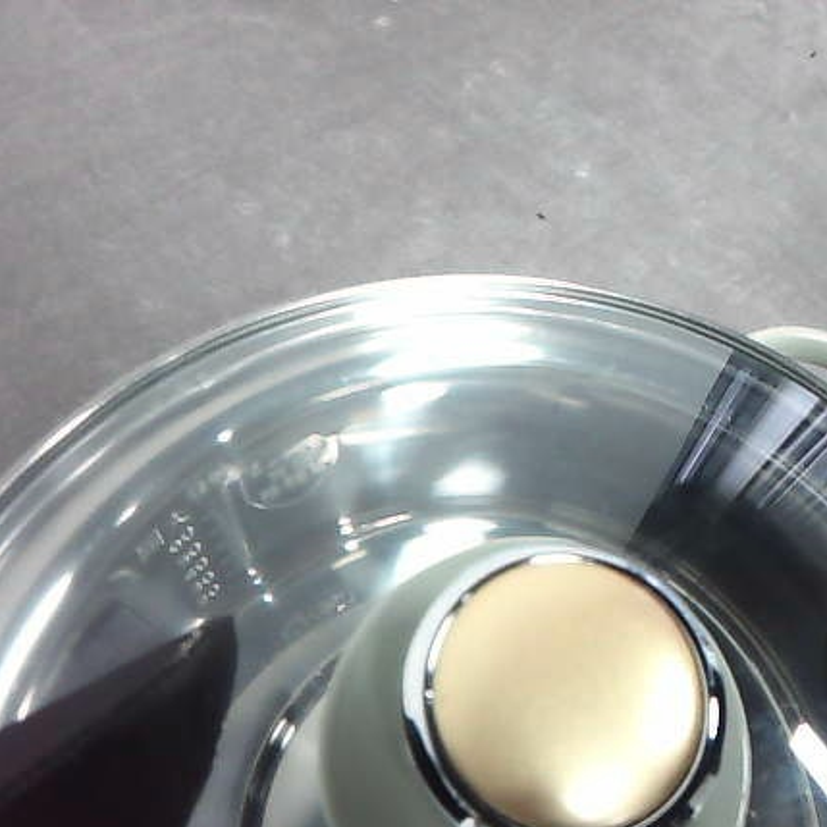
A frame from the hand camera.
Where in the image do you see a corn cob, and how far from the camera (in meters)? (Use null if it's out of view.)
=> null
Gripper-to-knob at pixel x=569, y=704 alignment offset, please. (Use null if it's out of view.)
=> 0.005m to the right and 0.005m down.
